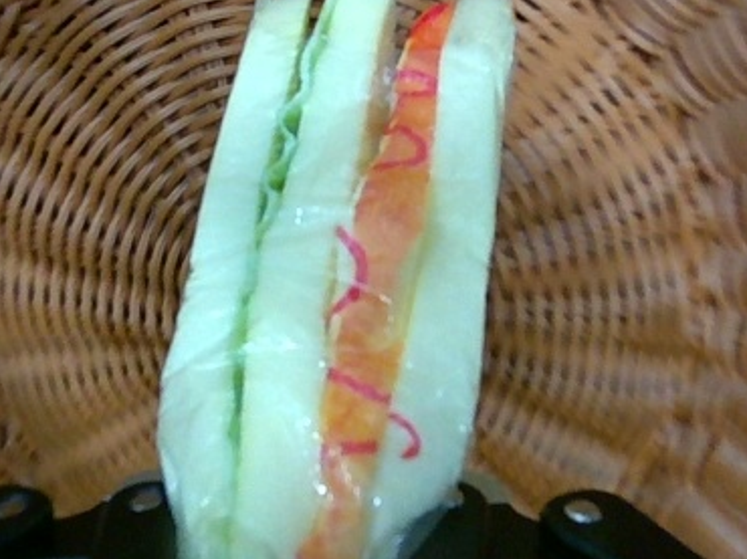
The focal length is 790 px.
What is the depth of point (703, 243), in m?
0.21
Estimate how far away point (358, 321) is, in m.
0.12
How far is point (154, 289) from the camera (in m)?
0.23
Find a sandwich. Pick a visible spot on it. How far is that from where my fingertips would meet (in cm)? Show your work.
Where the fingertips would meet: at (331, 434), depth ≈ 16.3 cm
Sandwich: at (344, 338), depth ≈ 11.4 cm
Ahead = object depth - fingertip depth = 11.4 - 16.3 = -4.9 cm
Right of the fingertips ≈ 0.6 cm
Down from the fingertips ≈ -3.0 cm
Straight-line distance = √(ahead² + right² + down²) = √((-4.9)² + 0.6² + (-3.0)²) = 5.8 cm
